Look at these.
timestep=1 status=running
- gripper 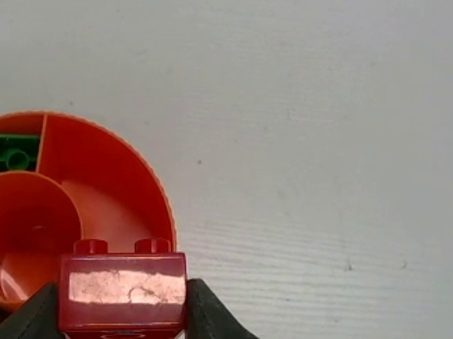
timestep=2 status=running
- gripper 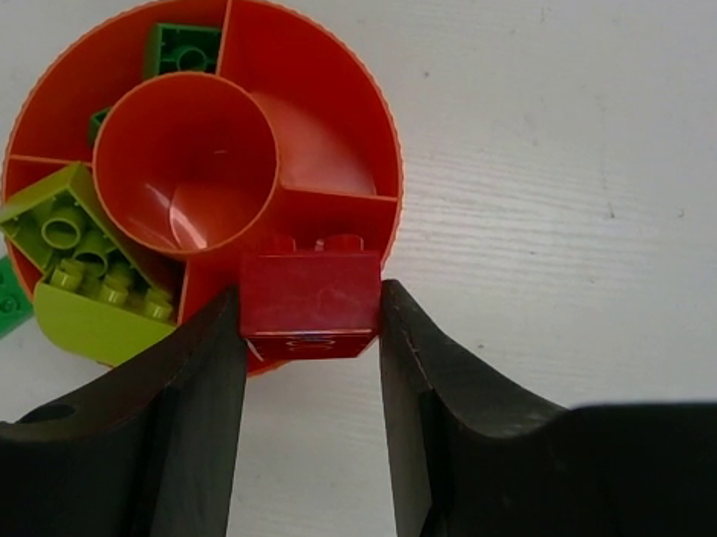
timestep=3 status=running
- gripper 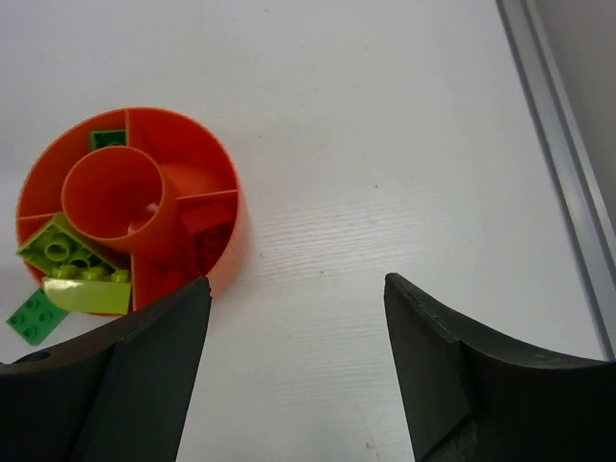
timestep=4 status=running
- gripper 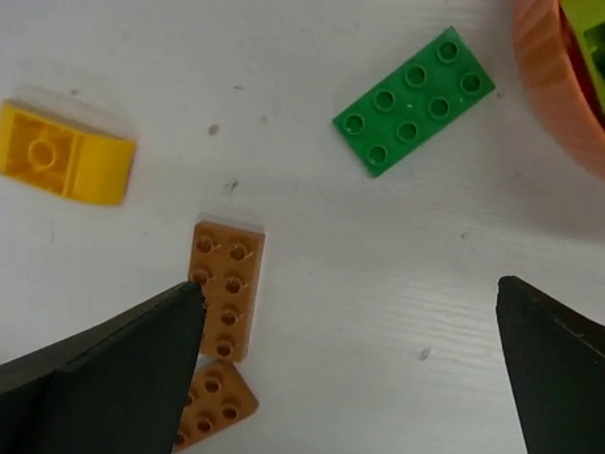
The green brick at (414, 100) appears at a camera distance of 8.6 inches.
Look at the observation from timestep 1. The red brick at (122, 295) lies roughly 0.6 inches from the fingertips.
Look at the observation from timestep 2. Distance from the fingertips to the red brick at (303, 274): 0.6 inches.
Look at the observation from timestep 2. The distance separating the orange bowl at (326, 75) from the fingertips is 5.1 inches.
